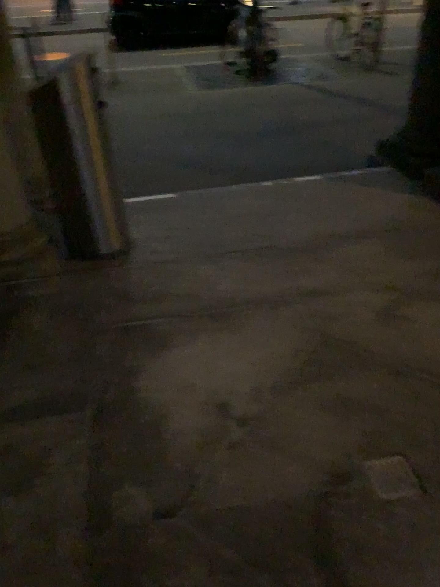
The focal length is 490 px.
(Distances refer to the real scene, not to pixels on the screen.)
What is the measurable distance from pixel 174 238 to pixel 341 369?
1.38 metres

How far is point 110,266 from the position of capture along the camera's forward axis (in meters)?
2.68

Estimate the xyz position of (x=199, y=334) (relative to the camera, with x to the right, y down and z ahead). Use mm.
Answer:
(-88, 213, 2170)

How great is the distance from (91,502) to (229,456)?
0.46 metres

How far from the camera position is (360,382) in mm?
1886

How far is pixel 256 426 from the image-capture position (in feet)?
5.71

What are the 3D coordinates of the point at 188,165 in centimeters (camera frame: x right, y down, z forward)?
(-28, -109, 436)

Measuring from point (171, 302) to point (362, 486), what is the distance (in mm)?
1222

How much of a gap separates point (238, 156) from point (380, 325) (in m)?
2.79

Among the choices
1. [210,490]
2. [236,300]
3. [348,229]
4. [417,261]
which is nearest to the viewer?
[210,490]

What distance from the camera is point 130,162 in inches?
179

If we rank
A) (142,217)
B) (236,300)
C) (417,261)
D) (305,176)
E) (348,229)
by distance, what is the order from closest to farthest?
(236,300), (417,261), (348,229), (142,217), (305,176)

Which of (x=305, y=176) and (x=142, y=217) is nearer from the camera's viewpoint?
(x=142, y=217)

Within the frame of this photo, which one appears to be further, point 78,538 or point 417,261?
point 417,261

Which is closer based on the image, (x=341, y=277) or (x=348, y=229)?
(x=341, y=277)

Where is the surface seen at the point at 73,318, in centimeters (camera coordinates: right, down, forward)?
(-69, 15, 231)

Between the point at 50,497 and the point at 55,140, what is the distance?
5.36ft

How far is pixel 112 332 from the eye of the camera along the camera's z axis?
2207 mm

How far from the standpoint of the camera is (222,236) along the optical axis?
291 centimetres

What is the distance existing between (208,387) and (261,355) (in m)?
0.28

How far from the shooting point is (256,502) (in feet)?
4.92

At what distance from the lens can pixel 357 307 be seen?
227 centimetres

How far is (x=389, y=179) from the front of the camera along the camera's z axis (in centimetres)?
346
